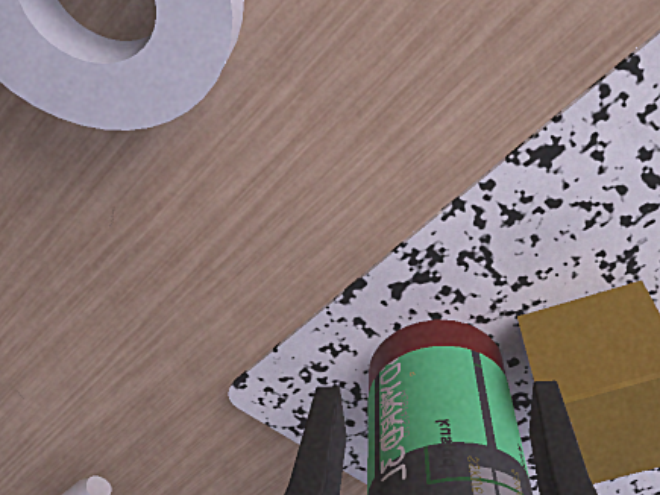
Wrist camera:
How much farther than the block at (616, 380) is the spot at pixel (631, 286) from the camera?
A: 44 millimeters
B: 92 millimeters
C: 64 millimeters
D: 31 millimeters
D
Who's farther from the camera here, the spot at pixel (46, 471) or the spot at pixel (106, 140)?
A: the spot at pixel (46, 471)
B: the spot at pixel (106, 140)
A
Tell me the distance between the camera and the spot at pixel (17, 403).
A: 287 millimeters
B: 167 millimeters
A
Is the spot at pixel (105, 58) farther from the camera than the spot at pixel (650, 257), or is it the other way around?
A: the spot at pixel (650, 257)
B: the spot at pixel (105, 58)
A
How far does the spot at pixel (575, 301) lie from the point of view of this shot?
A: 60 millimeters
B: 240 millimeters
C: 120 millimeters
B
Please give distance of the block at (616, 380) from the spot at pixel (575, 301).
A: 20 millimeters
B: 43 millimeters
B
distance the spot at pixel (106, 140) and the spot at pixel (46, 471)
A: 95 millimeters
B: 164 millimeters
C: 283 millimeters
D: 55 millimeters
B
